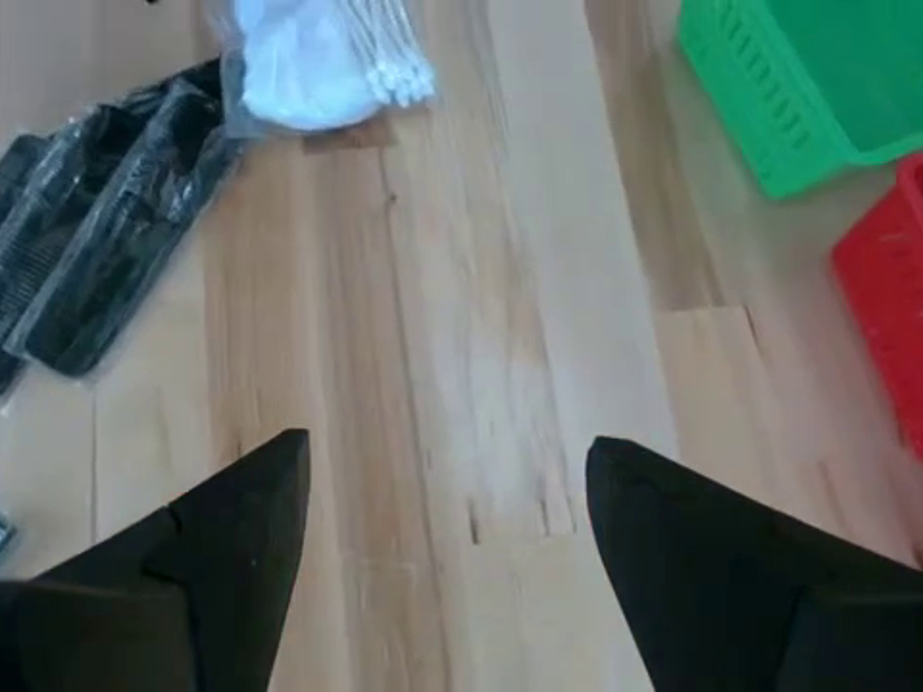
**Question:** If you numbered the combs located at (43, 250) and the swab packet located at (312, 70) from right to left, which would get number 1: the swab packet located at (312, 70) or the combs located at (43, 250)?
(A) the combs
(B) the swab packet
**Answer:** (B)

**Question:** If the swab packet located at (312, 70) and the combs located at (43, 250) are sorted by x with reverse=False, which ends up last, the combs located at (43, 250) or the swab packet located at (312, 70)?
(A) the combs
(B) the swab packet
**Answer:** (B)

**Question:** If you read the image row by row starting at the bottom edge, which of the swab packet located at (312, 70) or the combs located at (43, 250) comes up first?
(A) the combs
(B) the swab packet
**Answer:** (A)

